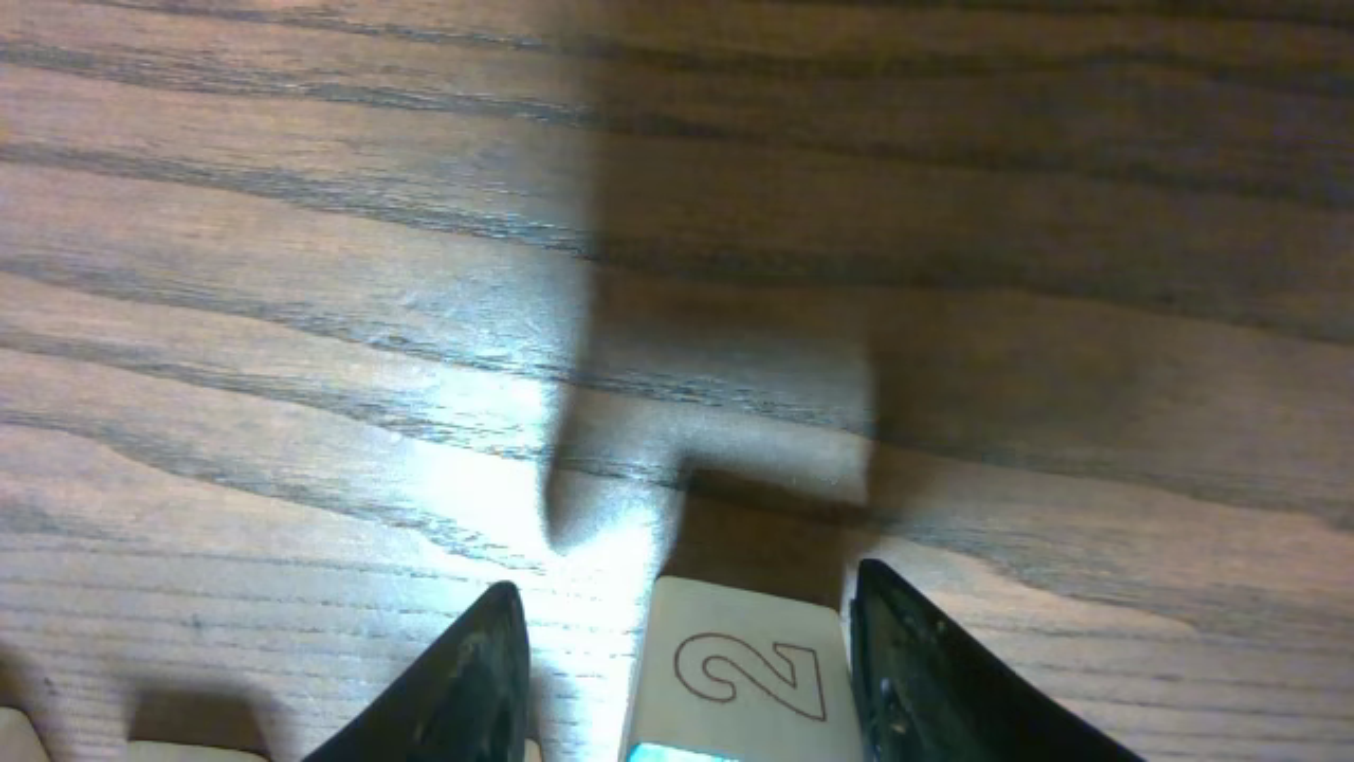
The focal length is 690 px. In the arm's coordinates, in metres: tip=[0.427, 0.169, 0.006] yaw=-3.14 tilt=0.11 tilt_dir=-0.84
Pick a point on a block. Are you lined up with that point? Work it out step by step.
Block: at (741, 697)
Where the gripper would land: (668, 630)
Gap right in the picture ~ 0.010 m
Gap up in the picture ~ -0.003 m
Picture right, in the arm's axes = (cos(yaw), sin(yaw)) = (cos(-3.14), sin(-3.14)) = (-1.000, -0.002)
Picture up, in the arm's axes = (-sin(yaw), cos(yaw)) = (0.002, -1.000)
Move = gap right * picture right + gap up * picture up = 0.010 * (-1.000, -0.002) + (-0.003) * (0.002, -1.000) = (-0.010, 0.003) m
Goal = tip + move = (0.427, 0.169) + (-0.010, 0.003) = (0.417, 0.172) m
Distance to move = sqrt((-0.010)**2 + 0.003**2) = 0.010 m
Lined up (within 0.02 m)? 0.010 < 0.02, so yes
